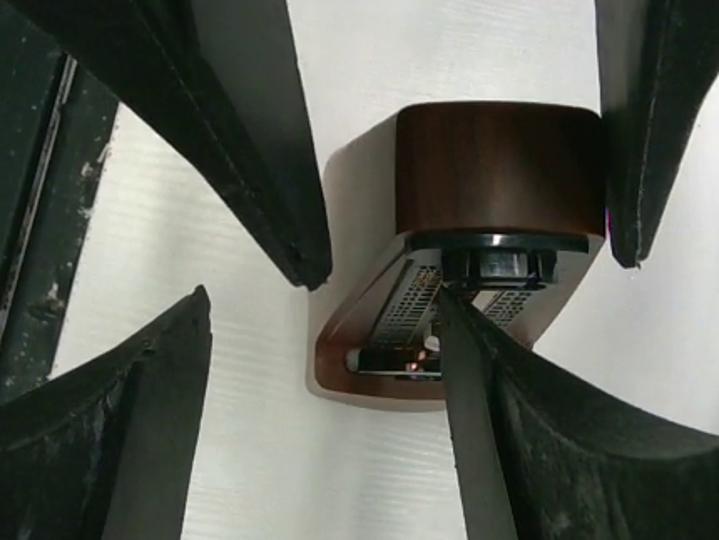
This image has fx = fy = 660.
Is the spot at pixel column 350, row 305 nearer the camera than the spot at pixel column 415, row 40, or is it the reverse? Reply in plain English. Answer: I'd say the spot at pixel column 350, row 305.
Say which is nearer to the lens: the spot at pixel column 141, row 320 or the spot at pixel column 134, row 109. Reply in plain English. Answer: It looks like the spot at pixel column 134, row 109 is nearer.
At what distance from the camera does the spot at pixel column 37, row 188 appear in inches? Reply in plain English. Answer: Depth: 12.7 inches.
